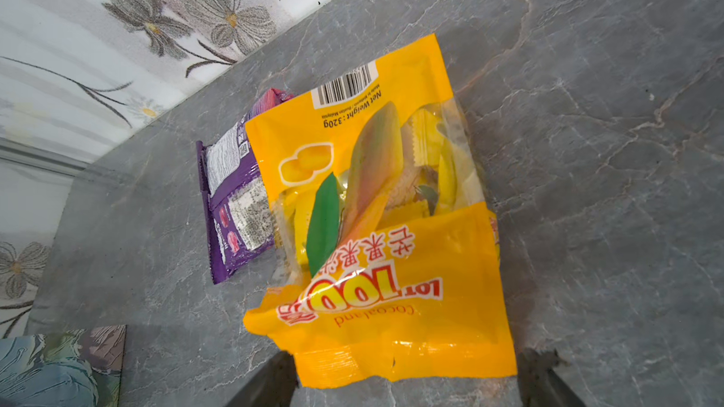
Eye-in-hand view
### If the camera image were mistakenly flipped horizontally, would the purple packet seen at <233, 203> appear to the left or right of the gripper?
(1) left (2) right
2

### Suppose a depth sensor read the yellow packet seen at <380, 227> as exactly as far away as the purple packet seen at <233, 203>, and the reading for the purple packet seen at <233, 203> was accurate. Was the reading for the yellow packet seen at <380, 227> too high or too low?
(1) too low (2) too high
2

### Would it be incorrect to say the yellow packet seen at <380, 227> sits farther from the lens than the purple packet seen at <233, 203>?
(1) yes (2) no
1

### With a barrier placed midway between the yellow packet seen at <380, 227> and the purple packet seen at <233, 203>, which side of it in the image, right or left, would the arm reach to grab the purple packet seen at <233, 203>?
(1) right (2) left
2

